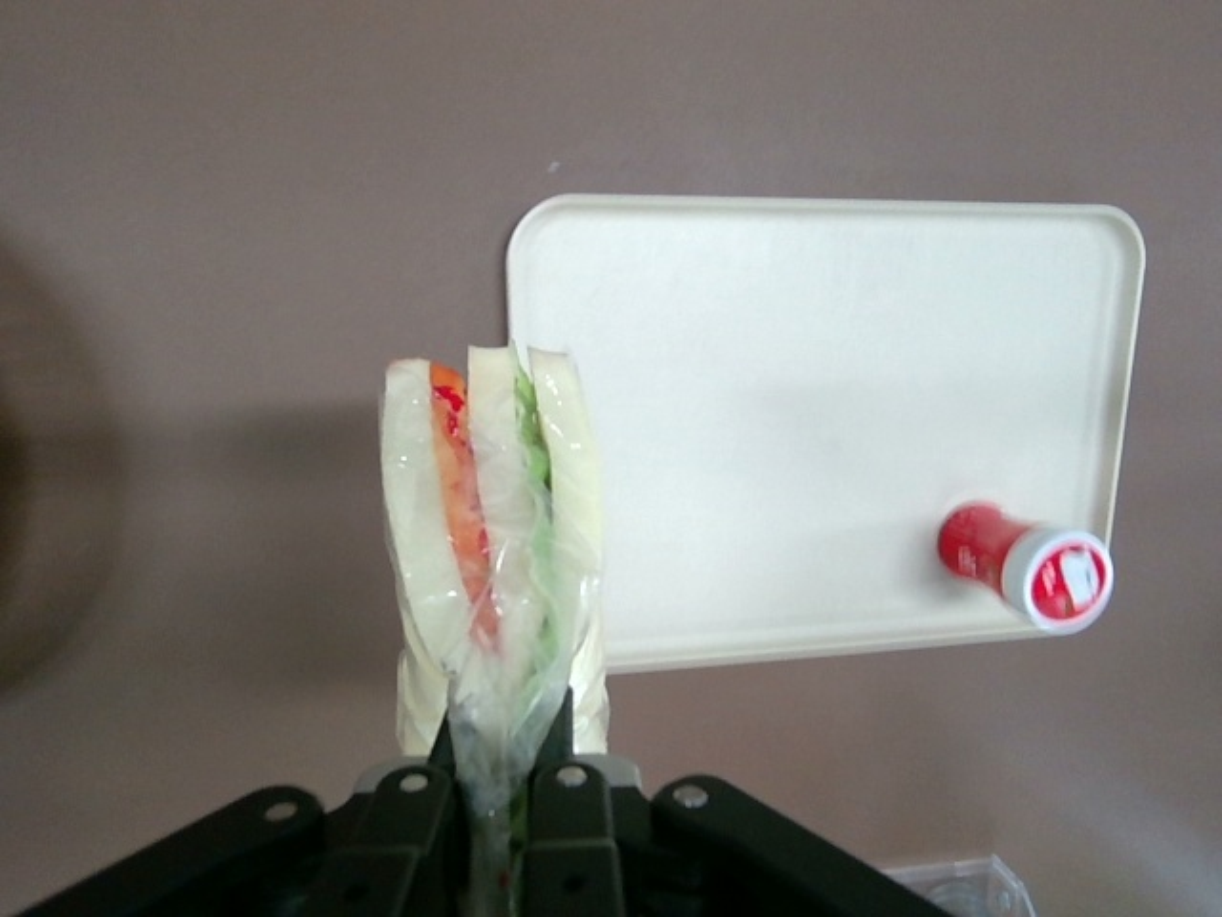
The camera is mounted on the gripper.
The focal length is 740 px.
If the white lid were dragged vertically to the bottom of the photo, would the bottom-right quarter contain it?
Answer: yes
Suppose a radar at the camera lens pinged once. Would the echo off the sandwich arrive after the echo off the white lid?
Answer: no
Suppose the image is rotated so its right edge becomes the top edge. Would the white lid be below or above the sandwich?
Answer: above
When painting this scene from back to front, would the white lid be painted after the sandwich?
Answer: no
